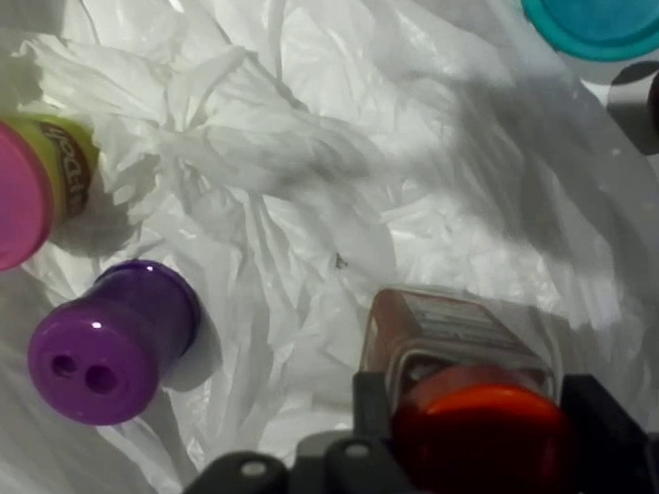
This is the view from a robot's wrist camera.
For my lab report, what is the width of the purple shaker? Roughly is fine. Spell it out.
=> Four centimetres.
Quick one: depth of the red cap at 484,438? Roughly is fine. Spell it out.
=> Fourteen centimetres.
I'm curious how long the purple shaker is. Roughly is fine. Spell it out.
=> Seven centimetres.
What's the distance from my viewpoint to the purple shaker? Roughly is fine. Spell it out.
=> Twenty-two centimetres.
